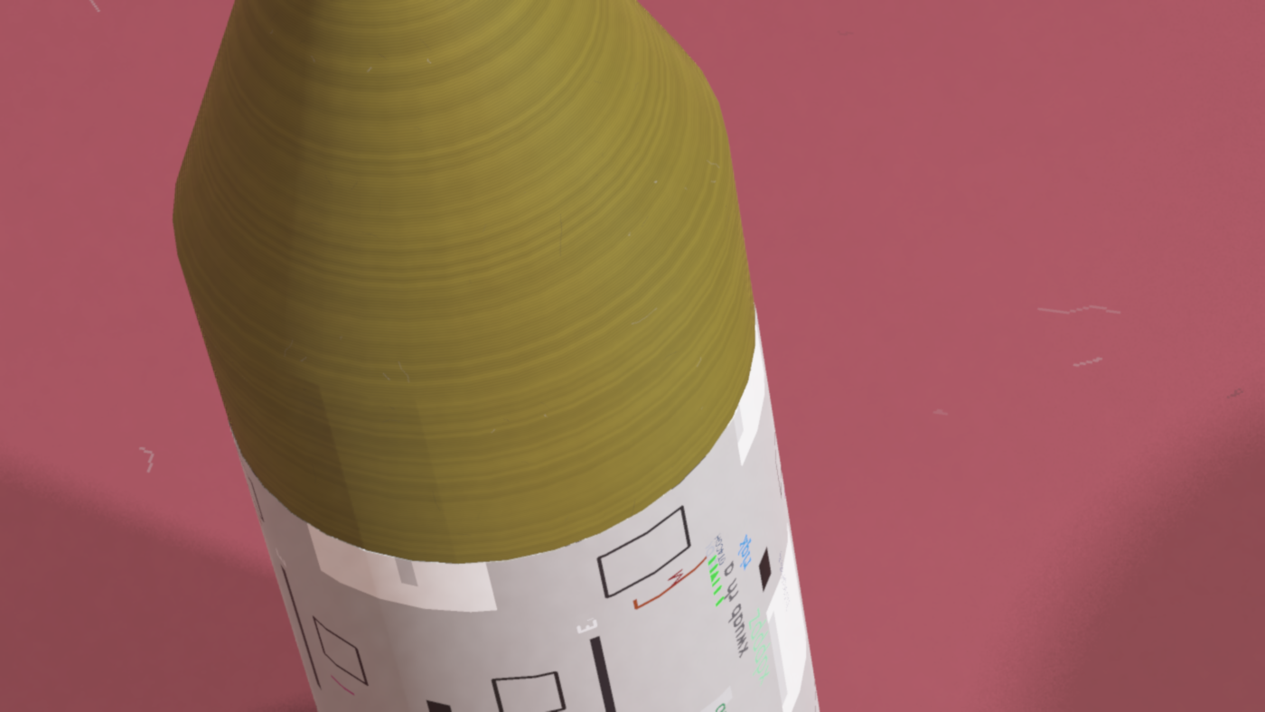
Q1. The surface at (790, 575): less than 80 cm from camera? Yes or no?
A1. Yes.

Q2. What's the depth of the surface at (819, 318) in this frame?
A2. 81.7 cm.

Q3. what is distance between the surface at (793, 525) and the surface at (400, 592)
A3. 18.8 cm.

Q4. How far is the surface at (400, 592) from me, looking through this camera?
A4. 60.9 cm.

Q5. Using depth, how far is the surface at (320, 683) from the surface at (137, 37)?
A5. 26.4 cm.

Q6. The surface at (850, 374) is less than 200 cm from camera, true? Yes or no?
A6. Yes.

